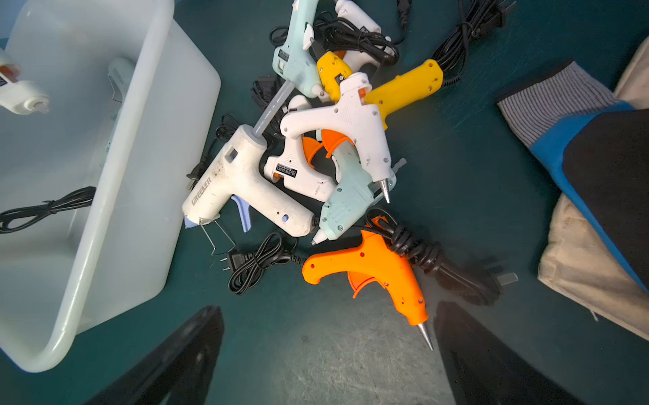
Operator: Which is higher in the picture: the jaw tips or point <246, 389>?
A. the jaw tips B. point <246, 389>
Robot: A.
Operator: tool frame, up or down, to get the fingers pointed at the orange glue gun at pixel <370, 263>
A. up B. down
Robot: B.
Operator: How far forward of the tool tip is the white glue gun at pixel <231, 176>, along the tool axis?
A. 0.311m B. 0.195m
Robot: B.
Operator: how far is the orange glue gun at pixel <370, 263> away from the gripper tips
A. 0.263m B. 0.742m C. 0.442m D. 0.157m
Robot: D.
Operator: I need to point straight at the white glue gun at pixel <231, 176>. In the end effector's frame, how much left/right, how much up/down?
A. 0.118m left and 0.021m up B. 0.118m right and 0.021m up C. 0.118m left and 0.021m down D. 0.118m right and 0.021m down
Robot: C.
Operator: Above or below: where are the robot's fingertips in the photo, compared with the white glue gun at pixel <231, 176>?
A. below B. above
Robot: A.
